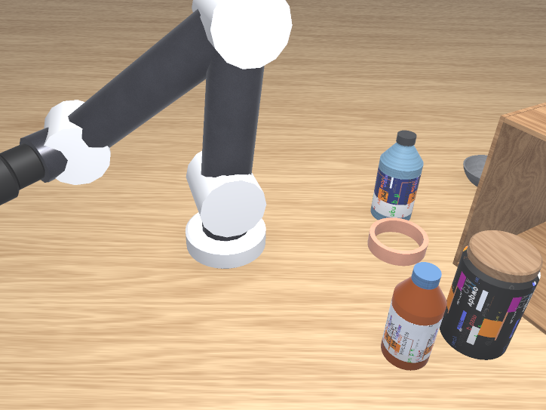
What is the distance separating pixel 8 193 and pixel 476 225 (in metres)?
0.662

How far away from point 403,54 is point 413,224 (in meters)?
0.985

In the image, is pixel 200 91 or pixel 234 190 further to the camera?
pixel 200 91

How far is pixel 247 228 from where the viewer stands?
2.273 feet

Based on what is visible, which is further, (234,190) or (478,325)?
(234,190)

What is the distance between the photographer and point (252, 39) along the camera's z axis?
0.539m

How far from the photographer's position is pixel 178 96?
0.634 metres

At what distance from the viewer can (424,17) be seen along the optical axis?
200.4 centimetres

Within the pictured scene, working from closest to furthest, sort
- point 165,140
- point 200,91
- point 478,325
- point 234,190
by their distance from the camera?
1. point 478,325
2. point 234,190
3. point 165,140
4. point 200,91

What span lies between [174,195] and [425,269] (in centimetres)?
49.3

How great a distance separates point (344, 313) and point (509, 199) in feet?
1.004

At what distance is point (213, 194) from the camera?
640mm

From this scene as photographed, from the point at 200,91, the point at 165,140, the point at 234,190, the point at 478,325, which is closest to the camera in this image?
the point at 478,325

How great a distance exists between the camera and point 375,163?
0.988 meters

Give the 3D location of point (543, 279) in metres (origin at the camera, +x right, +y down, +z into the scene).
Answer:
(0.398, 0.110, 0.711)

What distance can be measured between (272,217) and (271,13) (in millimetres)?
378

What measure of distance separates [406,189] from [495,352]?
0.285 m

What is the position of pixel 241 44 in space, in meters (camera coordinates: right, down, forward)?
(-0.036, -0.181, 0.538)

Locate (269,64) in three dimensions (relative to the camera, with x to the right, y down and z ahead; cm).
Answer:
(-1.1, -43.3, 146.9)

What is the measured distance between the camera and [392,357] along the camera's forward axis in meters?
0.582

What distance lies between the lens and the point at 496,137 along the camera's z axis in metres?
0.614

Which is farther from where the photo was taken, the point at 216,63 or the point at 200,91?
the point at 200,91

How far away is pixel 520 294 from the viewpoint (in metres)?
0.528
